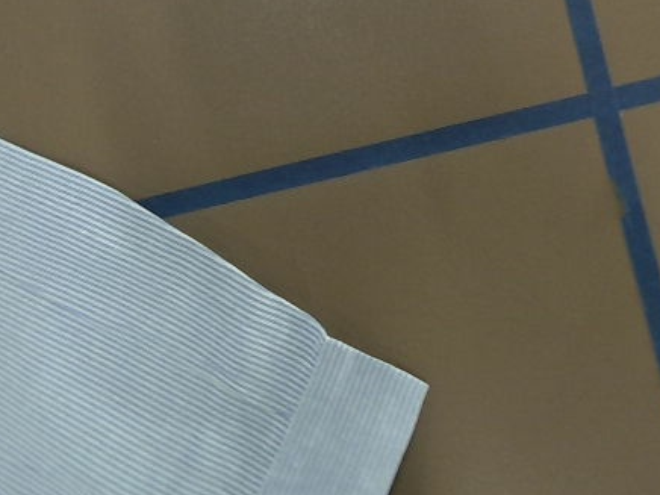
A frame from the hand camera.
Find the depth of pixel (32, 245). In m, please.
0.293 m
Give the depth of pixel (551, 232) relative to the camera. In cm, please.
27.7 cm
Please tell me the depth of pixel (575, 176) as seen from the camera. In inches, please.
10.9 in
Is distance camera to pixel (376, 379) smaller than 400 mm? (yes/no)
yes
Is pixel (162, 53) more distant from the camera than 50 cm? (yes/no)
no
